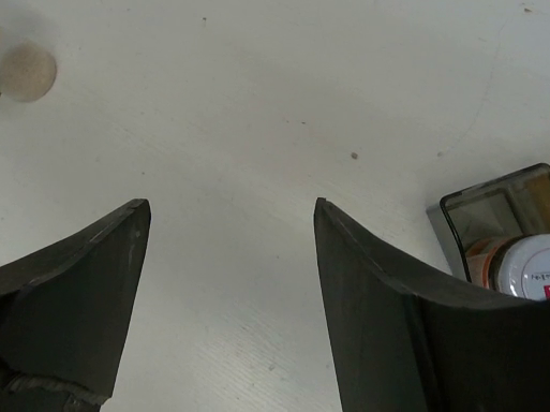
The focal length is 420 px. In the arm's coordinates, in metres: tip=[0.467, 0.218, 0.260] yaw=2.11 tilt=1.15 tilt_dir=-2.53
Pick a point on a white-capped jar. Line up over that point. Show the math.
White-capped jar: pixel (549, 267)
Going straight down, the gripper lands at: (289, 246)
Gap right in the picture: about 0.164 m
Gap up in the picture: about -0.019 m
Picture right, in the arm's axes = (cos(yaw), sin(yaw)) = (cos(2.11), sin(2.11)) = (-0.513, 0.858)
Picture up, in the arm's axes = (-sin(yaw), cos(yaw)) = (-0.858, -0.513)
Move = gap right * picture right + gap up * picture up = 0.164 * (-0.513, 0.858) + (-0.019) * (-0.858, -0.513) = (-0.068, 0.150) m
Target = tip + move = (0.467, 0.218) + (-0.068, 0.150) = (0.399, 0.368) m
Length of the move = sqrt((-0.068)^2 + 0.150^2) = 0.165 m
Lined up before moving (within 0.02 m)? 0.165 >= 0.02, so no
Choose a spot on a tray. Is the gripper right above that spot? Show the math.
Tray: pixel (489, 208)
Going straight down, the gripper lands at: (289, 246)
Gap right in the picture: about 0.170 m
Gap up in the picture: about 0.030 m
Picture right, in the arm's axes = (cos(yaw), sin(yaw)) = (cos(2.11), sin(2.11)) = (-0.513, 0.858)
Picture up, in the arm's axes = (-sin(yaw), cos(yaw)) = (-0.858, -0.513)
Move = gap right * picture right + gap up * picture up = 0.170 * (-0.513, 0.858) + 0.030 * (-0.858, -0.513) = (-0.113, 0.130) m
Target = tip + move = (0.467, 0.218) + (-0.113, 0.130) = (0.354, 0.348) m
Length of the move = sqrt((-0.113)^2 + 0.130^2) = 0.172 m
Lined up (within 0.02 m)? 0.172 >= 0.02, so no
